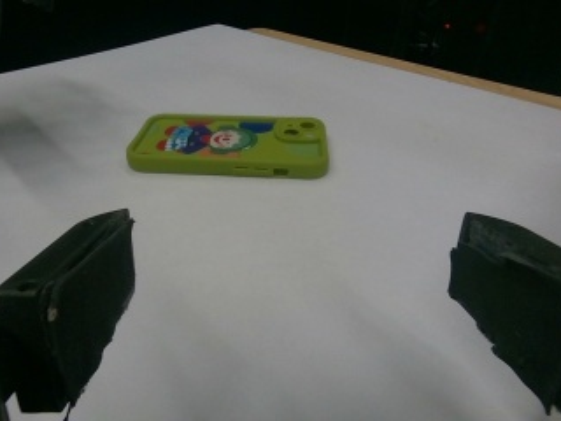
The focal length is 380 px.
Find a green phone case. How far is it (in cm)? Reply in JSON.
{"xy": [184, 144], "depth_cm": 29.3}
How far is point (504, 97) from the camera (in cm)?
38.5
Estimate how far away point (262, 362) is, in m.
0.164
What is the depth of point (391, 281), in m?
0.197
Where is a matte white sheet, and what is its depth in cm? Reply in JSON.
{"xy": [293, 321], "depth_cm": 17.9}
